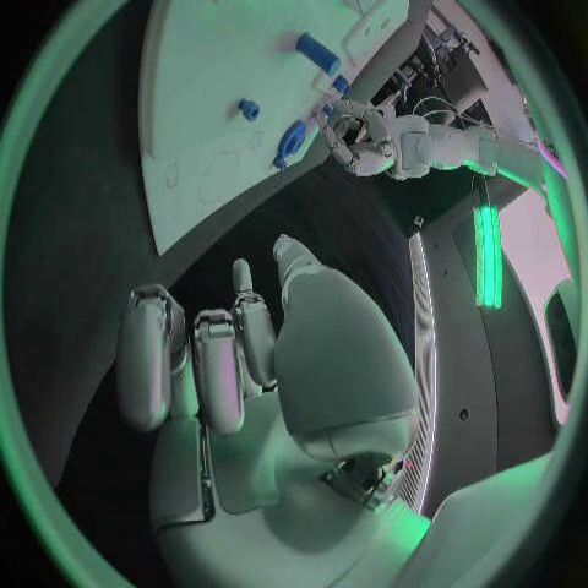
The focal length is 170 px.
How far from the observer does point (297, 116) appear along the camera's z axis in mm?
198

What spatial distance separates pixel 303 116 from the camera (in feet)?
0.692

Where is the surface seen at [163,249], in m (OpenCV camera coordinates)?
(-0.148, -0.040, 0.155)

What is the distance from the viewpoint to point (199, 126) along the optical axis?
0.091m

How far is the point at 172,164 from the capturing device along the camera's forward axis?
94 millimetres

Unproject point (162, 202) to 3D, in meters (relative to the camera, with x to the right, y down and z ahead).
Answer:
(-0.114, -0.064, 0.111)

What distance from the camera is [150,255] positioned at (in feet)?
0.480

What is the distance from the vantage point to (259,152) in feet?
0.653

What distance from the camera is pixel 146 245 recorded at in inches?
5.22

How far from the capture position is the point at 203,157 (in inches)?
4.77

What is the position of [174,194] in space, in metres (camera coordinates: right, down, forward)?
(-0.107, -0.073, 0.119)

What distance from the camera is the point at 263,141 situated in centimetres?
18.8
